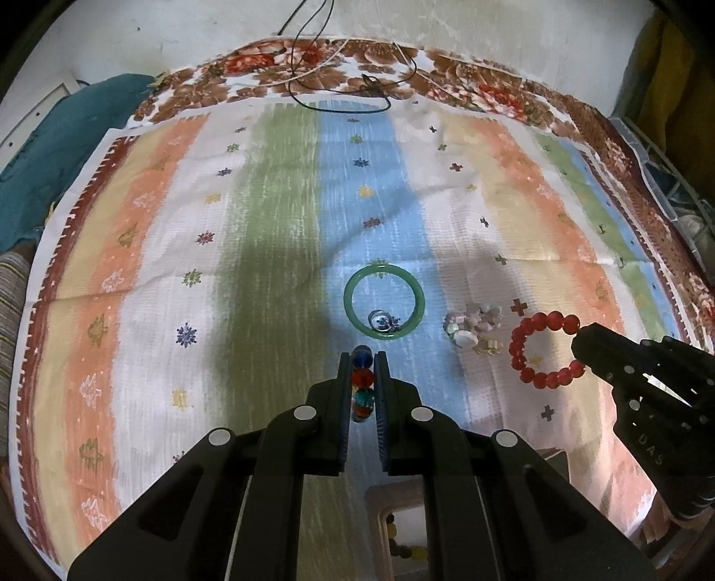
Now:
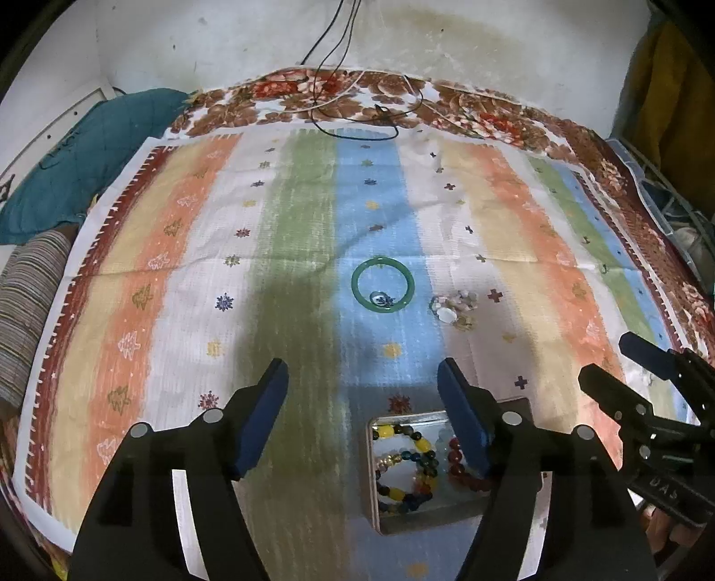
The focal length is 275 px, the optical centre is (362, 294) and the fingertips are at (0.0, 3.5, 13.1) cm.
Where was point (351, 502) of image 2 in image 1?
[364, 570]
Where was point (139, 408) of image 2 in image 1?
[113, 467]
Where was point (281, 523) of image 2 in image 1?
out of view
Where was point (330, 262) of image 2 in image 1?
[315, 273]
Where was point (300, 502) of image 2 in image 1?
[306, 573]
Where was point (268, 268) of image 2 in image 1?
[236, 287]
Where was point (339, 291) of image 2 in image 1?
[329, 313]
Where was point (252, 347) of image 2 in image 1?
[224, 399]
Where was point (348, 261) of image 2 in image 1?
[338, 270]
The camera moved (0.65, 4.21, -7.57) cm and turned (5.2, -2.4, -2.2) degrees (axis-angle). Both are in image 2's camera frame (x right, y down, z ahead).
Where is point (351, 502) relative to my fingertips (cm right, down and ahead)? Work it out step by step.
Match in image 1: (364, 570)
Lens distortion: too large to triangulate
Depth ≈ 18.8 cm
Right of the camera ≈ -0.9 cm
Down from the camera ≈ 18.0 cm
Offset = (right, down, depth) - fingertips = (-0.9, 18.0, 18.8) - (0.0, 3.5, 13.1) = (-0.9, 14.5, 5.7) cm
Between the fingers? no
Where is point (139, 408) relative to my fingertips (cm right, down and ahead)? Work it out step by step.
Match in image 1: (113, 467)
Lens distortion: too large to triangulate
Depth ≈ 20.2 cm
Right of the camera ≈ -23.8 cm
Down from the camera ≈ 12.1 cm
Offset = (right, down, depth) - fingertips = (-23.8, 12.1, 20.2) - (0.0, 3.5, 13.1) = (-23.8, 8.6, 7.1) cm
Between the fingers? no
